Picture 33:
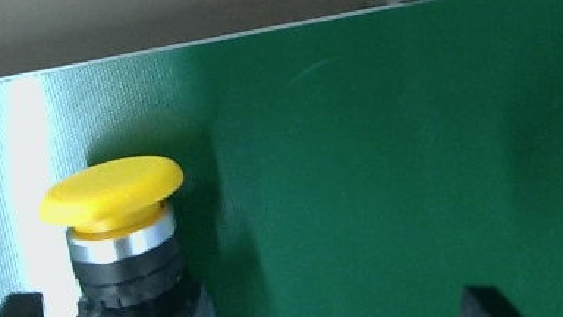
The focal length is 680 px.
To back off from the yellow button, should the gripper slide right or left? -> right
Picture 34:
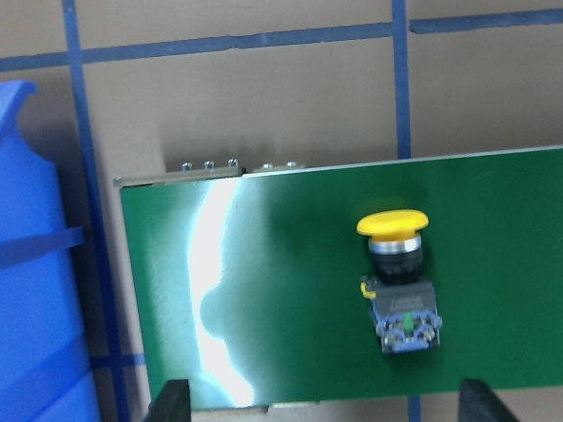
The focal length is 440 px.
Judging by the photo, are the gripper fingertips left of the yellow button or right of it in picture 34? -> left
